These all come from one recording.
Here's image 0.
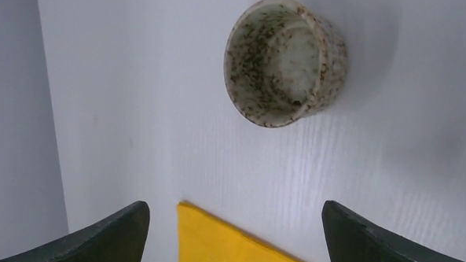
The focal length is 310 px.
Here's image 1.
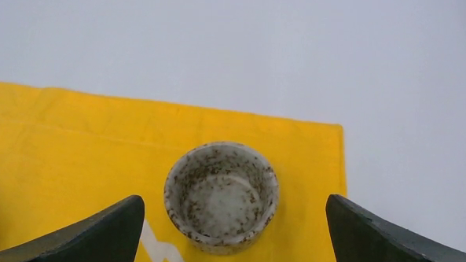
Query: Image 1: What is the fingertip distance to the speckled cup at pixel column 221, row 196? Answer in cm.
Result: 8.0
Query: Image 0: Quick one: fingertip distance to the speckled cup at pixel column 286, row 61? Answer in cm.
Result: 10.9
